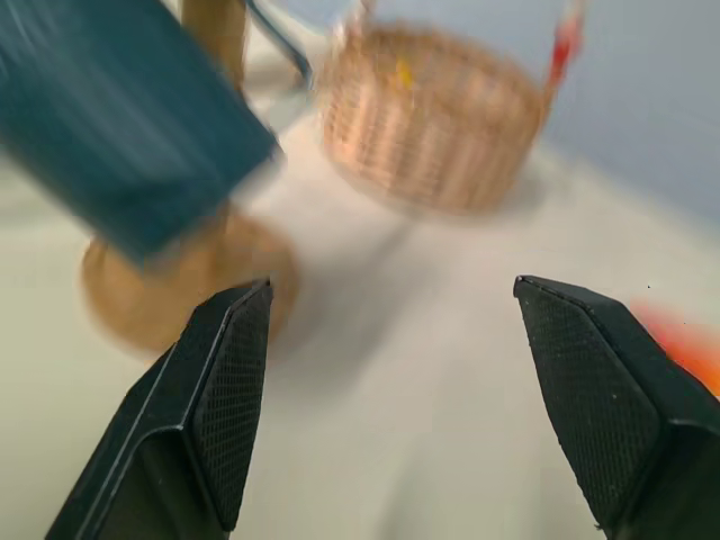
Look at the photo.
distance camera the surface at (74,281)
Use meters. 0.255 m.
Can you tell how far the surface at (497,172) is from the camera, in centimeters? 39.2 cm.
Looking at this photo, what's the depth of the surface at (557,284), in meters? 0.091 m.
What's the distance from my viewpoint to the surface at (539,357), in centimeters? 9.3 cm.
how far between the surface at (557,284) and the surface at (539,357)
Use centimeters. 1.6 cm.
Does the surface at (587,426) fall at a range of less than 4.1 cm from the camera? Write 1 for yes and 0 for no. 0
